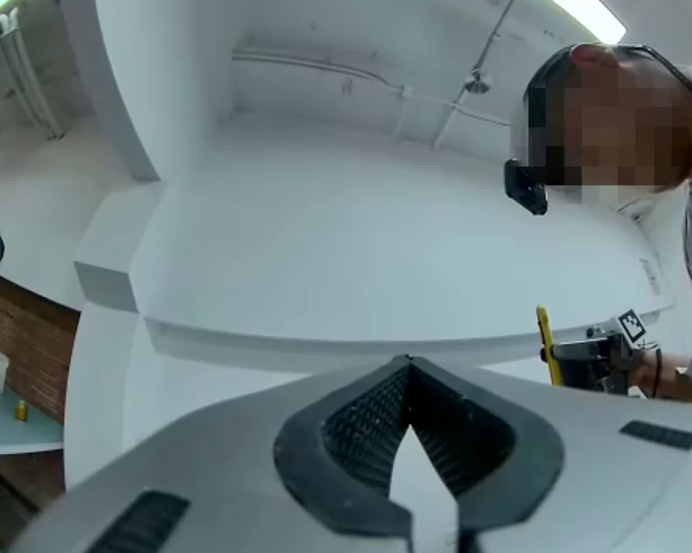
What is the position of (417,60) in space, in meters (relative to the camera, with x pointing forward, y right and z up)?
(1.213, 0.426, 1.536)

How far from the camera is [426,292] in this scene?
4.053 feet

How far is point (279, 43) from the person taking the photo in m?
1.266

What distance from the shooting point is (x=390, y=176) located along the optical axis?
1533 millimetres

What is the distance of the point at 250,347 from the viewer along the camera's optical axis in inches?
46.91

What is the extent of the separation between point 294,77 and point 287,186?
2.764 feet

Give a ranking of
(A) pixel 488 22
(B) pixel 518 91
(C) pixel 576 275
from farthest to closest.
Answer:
(C) pixel 576 275 → (B) pixel 518 91 → (A) pixel 488 22

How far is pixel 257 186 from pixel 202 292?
0.677 meters

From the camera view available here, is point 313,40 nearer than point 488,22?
No

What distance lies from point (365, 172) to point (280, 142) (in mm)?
645

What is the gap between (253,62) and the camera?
1271 millimetres

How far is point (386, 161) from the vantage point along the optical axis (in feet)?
5.202

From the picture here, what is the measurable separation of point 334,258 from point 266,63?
1.455 meters

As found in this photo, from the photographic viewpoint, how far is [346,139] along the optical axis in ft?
5.340

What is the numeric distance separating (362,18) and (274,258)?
5.399ft

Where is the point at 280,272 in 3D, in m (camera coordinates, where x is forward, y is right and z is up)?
(1.194, -0.320, 0.016)

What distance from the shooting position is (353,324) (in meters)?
1.137

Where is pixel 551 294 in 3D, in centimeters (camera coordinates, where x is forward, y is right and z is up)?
(130.6, 143.9, -18.8)

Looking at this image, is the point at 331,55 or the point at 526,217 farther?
the point at 526,217

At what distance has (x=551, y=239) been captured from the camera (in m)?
1.517

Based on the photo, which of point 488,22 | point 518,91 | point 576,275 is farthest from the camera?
point 576,275

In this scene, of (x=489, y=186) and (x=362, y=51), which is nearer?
(x=362, y=51)

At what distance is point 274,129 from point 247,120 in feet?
0.814
